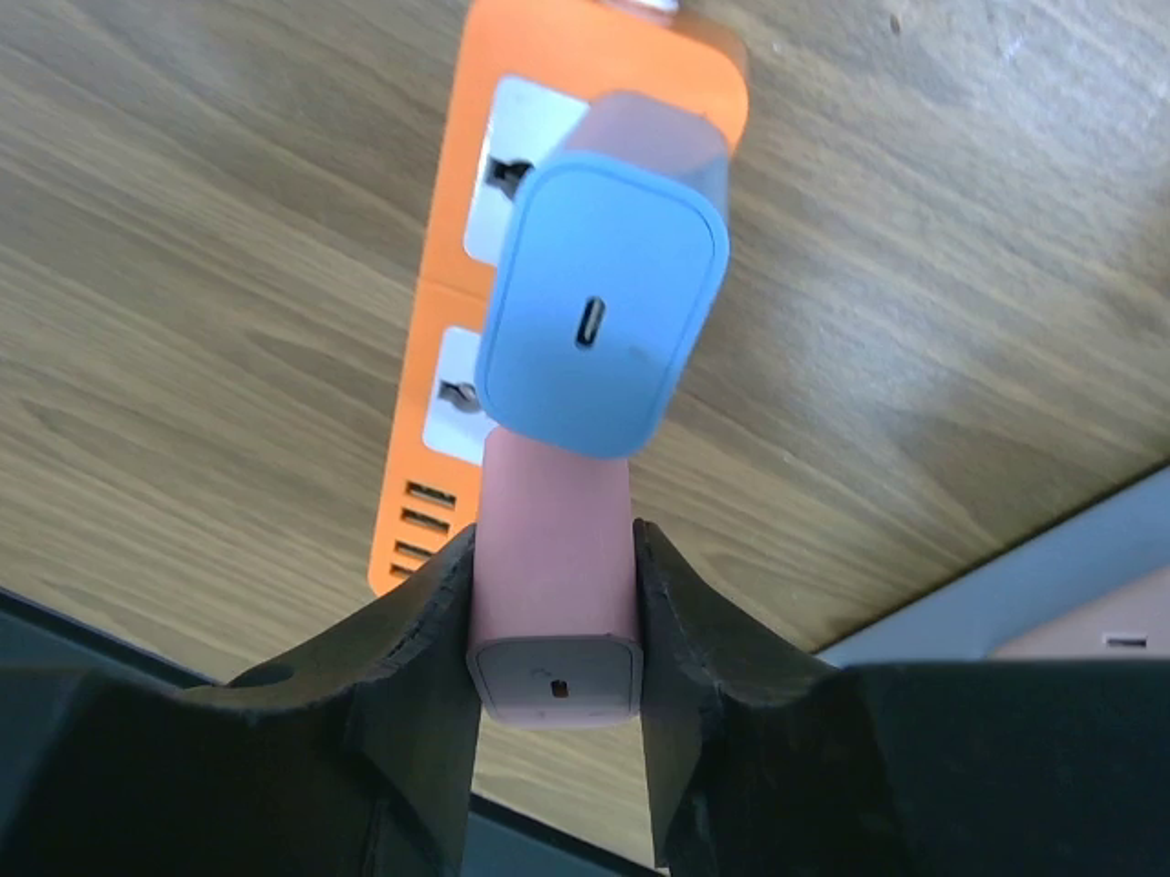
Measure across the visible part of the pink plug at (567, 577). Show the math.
Real size ≈ 2.6 cm
Opposite edges: (474, 577), (635, 577)
Apparent size = 635 − 474 = 161 px
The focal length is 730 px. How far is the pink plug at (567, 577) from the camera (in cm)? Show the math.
Depth = focal length × real size / apparent size = 730 × 2.6 / 161 = 11.8 cm
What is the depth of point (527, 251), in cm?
9.1
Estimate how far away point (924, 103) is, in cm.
13.6
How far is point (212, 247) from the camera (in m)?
0.181
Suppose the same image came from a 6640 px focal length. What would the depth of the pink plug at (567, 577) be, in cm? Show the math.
Depth = focal length × real size / apparent size = 6640 × 2.6 / 161 = 107.2 cm
